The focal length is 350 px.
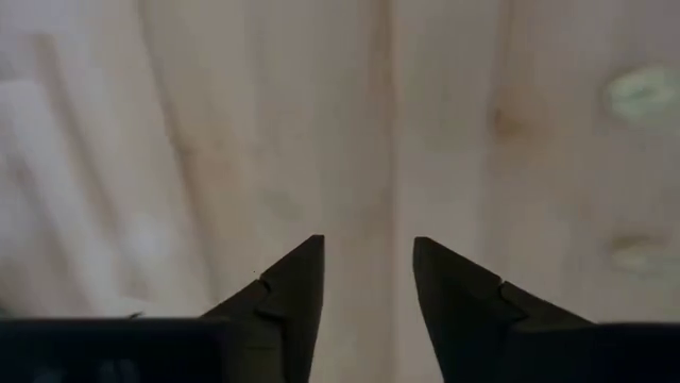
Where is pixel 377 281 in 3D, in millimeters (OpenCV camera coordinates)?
(23, 56, 225)

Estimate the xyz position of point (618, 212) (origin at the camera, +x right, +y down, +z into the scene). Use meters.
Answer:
(0.144, 0.009, 0.178)

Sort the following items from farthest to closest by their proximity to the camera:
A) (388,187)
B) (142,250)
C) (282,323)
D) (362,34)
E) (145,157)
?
(142,250), (145,157), (388,187), (362,34), (282,323)

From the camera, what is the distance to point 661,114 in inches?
6.21

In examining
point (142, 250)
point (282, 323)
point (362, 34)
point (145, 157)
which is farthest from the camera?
point (142, 250)

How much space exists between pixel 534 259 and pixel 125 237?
281 millimetres

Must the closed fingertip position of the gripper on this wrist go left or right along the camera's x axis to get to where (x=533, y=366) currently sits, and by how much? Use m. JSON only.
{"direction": "right", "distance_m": 0.019}

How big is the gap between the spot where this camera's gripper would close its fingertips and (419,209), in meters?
0.097

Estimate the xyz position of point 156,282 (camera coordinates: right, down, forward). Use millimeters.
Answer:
(-146, 69, 268)

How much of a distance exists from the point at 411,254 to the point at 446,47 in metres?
0.118

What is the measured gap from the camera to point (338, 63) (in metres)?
0.179

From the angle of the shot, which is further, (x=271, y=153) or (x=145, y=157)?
(x=145, y=157)

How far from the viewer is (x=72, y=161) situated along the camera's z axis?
0.240m

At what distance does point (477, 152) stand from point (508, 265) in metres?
0.072

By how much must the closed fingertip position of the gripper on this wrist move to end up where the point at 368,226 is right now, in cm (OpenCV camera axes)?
(0.5, 0.0, 10.2)

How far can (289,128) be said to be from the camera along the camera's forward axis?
0.650 feet

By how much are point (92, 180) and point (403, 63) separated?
0.227m

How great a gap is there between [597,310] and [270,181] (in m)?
0.210

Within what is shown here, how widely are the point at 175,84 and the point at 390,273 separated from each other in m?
0.175

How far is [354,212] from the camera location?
8.24 inches

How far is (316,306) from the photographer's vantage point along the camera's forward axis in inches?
3.68

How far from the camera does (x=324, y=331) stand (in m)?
0.251

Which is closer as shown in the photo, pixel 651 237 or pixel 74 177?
pixel 651 237

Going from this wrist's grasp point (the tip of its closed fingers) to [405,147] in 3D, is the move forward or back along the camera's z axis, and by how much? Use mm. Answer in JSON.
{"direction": "forward", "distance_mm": 79}

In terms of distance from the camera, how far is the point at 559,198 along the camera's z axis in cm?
18.1

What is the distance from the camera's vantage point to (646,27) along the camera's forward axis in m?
0.147

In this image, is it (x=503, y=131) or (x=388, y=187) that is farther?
(x=388, y=187)
